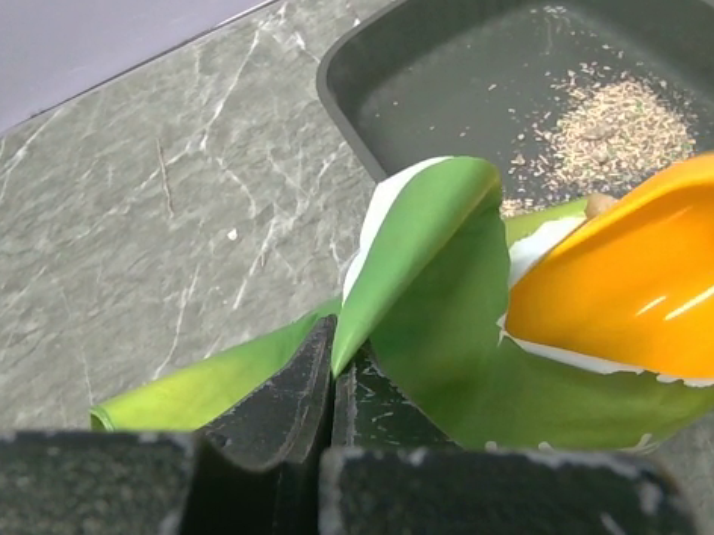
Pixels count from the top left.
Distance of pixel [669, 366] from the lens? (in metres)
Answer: About 0.163 metres.
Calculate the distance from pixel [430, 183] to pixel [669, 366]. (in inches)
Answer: They're about 3.6 inches apart.
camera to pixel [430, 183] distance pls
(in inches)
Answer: Maybe 5.2 inches.
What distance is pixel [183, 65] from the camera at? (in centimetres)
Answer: Maybe 61.5 centimetres.
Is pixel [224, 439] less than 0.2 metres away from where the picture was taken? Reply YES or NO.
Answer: YES
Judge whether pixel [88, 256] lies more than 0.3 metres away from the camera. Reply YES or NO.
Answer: YES
